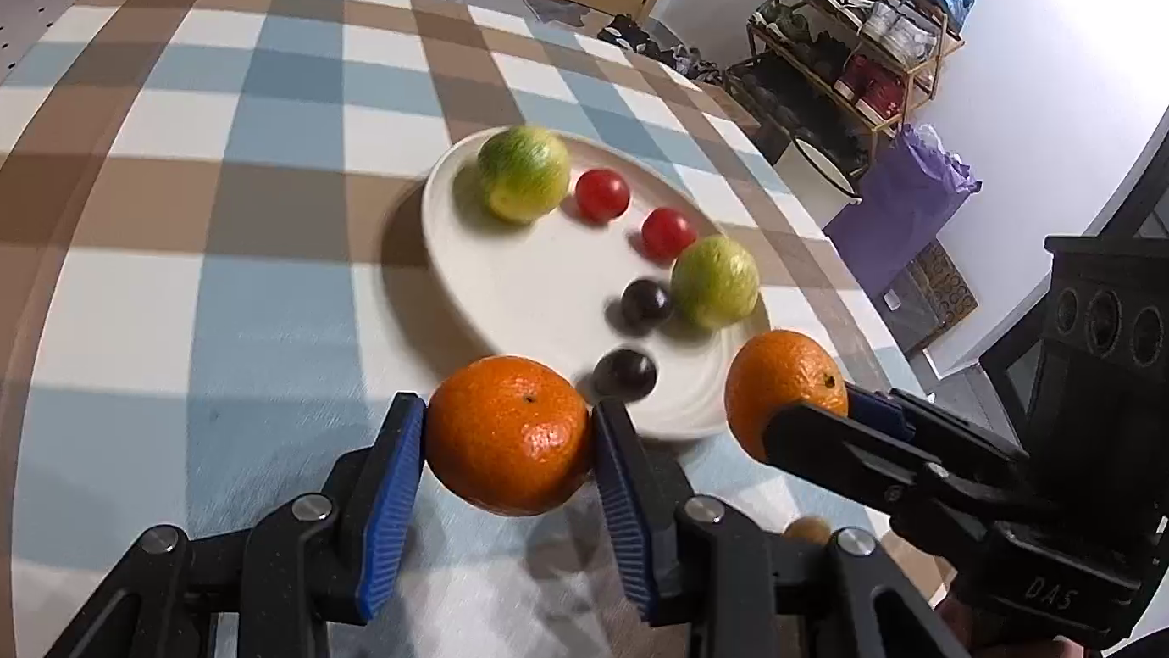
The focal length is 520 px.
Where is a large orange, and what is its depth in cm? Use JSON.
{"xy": [506, 430], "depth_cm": 10.9}
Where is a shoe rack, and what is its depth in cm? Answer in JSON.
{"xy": [920, 77], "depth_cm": 112.9}
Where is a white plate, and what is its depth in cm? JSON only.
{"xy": [539, 292], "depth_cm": 24.5}
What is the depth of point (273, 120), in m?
0.263
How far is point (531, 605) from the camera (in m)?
0.149
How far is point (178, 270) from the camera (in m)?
0.180
